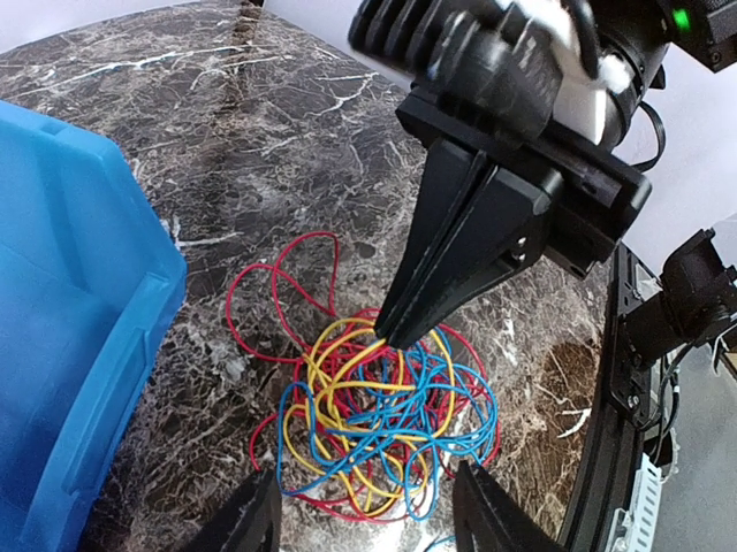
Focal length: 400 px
Operator: Which sits closer to the camera, the spot at (168, 495) or the spot at (667, 61), in this frame?
A) the spot at (667, 61)
B) the spot at (168, 495)
Robot: B) the spot at (168, 495)
Operator: What's the spatial distance between the spot at (213, 51) and the spot at (69, 304)?
A) 57.9 cm
B) 34.8 cm
C) 20.9 cm
Robot: B) 34.8 cm
Operator: Note to self: check how much farther the spot at (388, 275) is from the camera than the spot at (445, 294).
A) 26.0 cm
B) 15.0 cm
C) 8.6 cm
Robot: B) 15.0 cm
Operator: Camera-to-spot at (69, 304) range?
A) 30.1 cm
B) 18.2 cm
C) 11.0 cm
D) 49.8 cm
Robot: B) 18.2 cm
Operator: Distance of the spot at (272, 124) from the lens?
A) 60.3 cm
B) 106.7 cm
C) 19.3 cm
D) 34.1 cm
Robot: D) 34.1 cm
Operator: The spot at (272, 124) and the spot at (667, 61): distance?
A) 90.0 cm
B) 49.2 cm
Robot: B) 49.2 cm
Operator: Is distance camera to the spot at (213, 51) smaller than 71 cm?
A) Yes
B) No
Robot: A) Yes
Operator: Estimate how far the spot at (445, 294) lies from the spot at (388, 275) in the physical scene.
A) 15.0 cm
B) 9.0 cm
Robot: A) 15.0 cm
